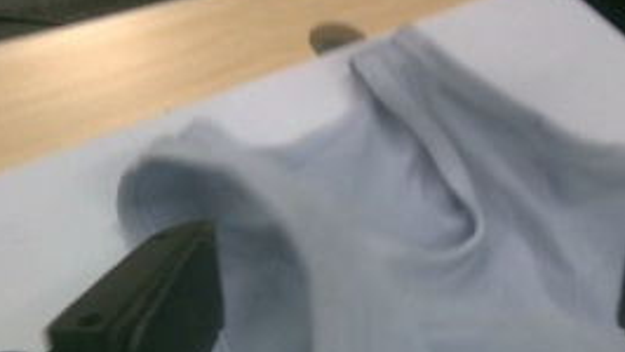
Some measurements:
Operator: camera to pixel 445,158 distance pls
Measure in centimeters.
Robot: ~31.2 cm.
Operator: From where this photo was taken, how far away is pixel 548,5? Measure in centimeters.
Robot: ~45.5 cm.
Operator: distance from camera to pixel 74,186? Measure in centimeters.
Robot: ~25.5 cm.
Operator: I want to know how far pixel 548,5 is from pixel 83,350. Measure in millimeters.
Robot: ~497 mm.
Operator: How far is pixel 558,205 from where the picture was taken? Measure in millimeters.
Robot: ~305 mm.
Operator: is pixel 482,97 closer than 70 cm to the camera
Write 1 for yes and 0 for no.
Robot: 1
